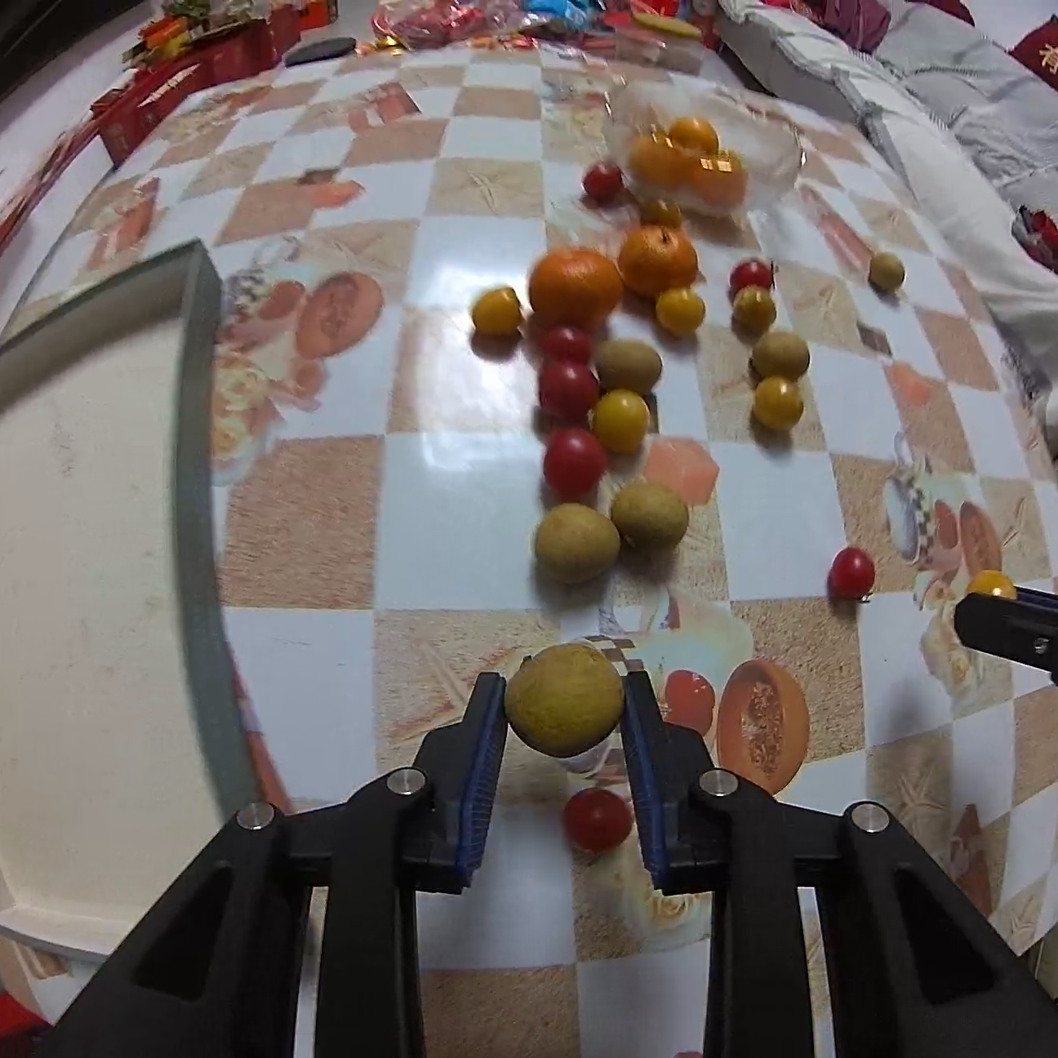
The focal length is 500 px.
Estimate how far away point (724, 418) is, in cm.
20.1
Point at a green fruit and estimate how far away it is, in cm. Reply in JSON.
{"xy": [566, 698], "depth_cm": 10.4}
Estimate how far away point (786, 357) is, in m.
0.192
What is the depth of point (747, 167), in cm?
25.1
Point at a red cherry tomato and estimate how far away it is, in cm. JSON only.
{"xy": [597, 820], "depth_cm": 13.9}
